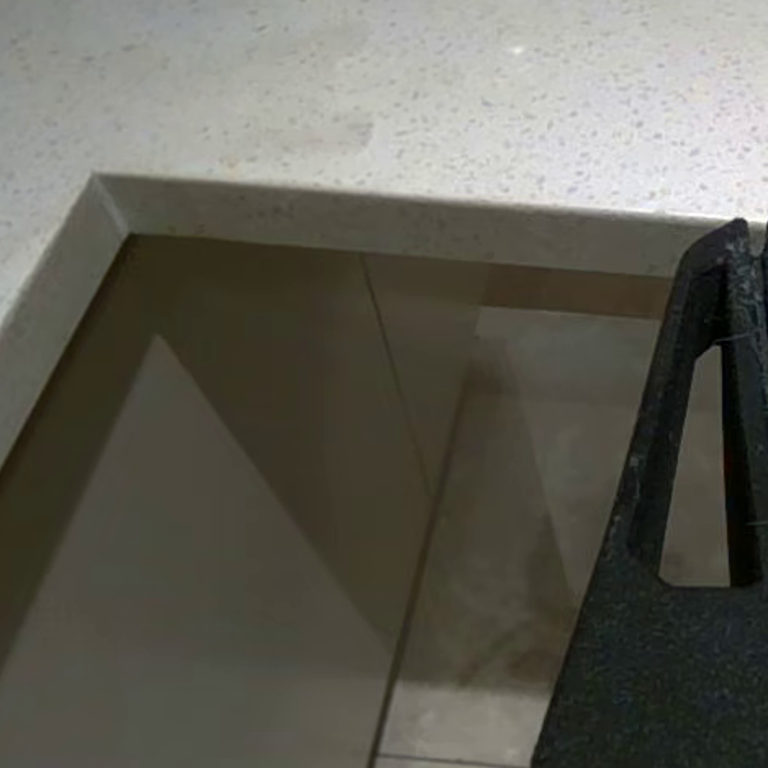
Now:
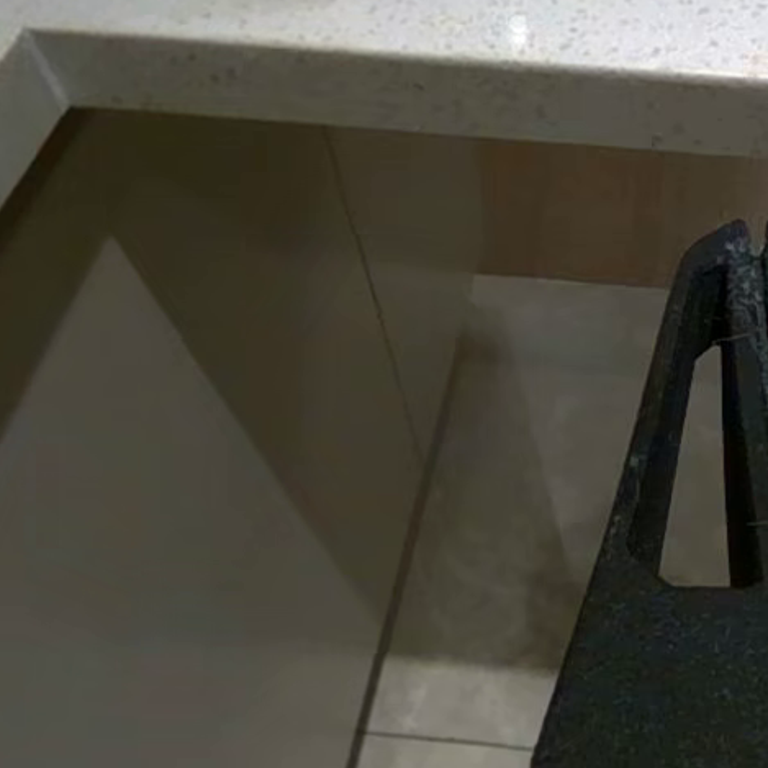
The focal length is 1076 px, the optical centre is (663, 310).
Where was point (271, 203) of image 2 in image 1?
[296, 278]
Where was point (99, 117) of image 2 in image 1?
[153, 237]
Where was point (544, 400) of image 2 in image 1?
[547, 430]
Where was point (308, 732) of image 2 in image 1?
[327, 760]
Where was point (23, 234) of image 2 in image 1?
[89, 348]
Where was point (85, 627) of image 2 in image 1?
[137, 686]
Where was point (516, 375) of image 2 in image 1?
[520, 405]
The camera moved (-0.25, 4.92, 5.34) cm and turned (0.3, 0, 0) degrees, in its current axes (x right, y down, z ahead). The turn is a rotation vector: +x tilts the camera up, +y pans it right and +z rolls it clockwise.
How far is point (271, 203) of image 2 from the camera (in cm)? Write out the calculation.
Same point in image 1: (296, 278)
Lens distortion: small
Corrected for the turn = (296, 278) rotated by (-0.3, 0, 0) degrees = (296, 284)
Shift in y = 284 − 203 = 81 px
Pixels from centre = 284 − 310 = -26 px
Depth = (focal length × move down − pixels from centre × move ahead) ÷ shift = (1076 × 4.92 − (-26) × 5.34) ÷ 81 = (5293.92 − (-138.84)) ÷ 81 = 5432.76 ÷ 81 = 67.1 cm
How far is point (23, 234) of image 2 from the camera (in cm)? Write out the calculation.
Same point in image 1: (89, 348)
Lens distortion: small
Corrected for the turn = (89, 348) rotated by (-0.3, 0, 0) degrees = (89, 354)
Shift in y = 354 − 234 = 120 px
Pixels from centre = 354 − 310 = 44 px
Depth = (focal length × move down − pixels from centre × move ahead) ÷ shift = (1076 × 4.92 − 44 × 5.34) ÷ 120 = (5293.92 − 234.96) ÷ 120 = 5058.96 ÷ 120 = 42.2 cm
